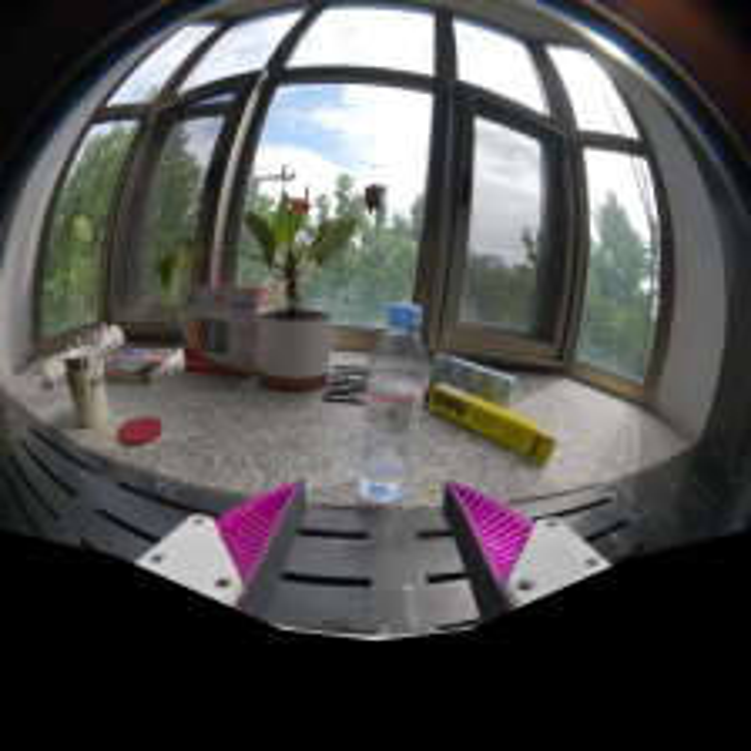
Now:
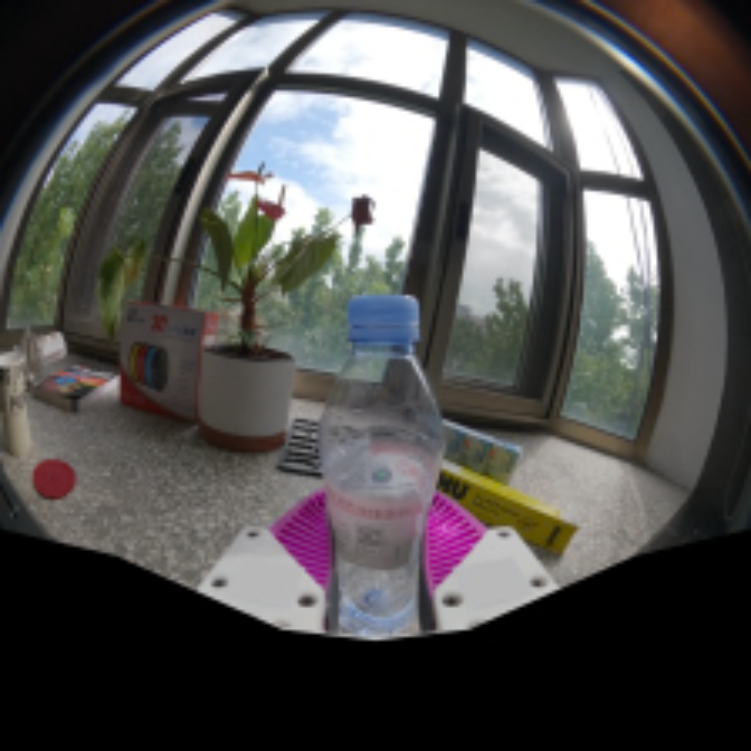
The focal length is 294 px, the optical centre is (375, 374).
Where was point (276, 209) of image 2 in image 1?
[303, 204]
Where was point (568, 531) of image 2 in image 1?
[547, 443]
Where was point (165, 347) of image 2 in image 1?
[225, 319]
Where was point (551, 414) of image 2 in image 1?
[564, 357]
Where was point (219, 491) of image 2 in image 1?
[281, 416]
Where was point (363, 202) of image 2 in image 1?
[374, 191]
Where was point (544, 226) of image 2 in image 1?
[546, 185]
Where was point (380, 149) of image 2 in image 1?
[385, 129]
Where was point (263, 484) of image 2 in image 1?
[313, 409]
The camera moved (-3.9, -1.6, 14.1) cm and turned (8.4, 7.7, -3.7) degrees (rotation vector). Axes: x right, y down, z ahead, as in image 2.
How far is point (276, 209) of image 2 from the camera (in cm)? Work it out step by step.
In image 1: (303, 204)
Lens distortion: too large to triangulate
Estimated depth ≈ 40.2 cm
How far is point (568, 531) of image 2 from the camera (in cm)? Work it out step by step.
In image 1: (547, 443)
Lens distortion: too large to triangulate
Estimated depth ≈ 27.6 cm
